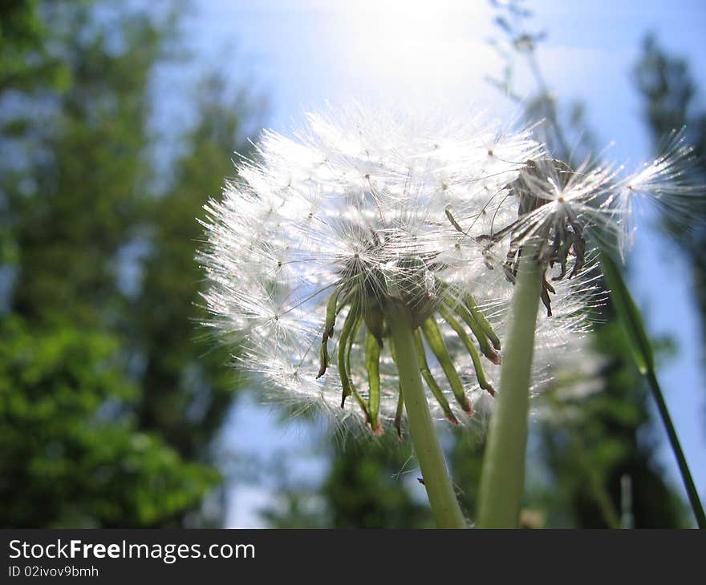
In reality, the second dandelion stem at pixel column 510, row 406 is 0.004 m wide.
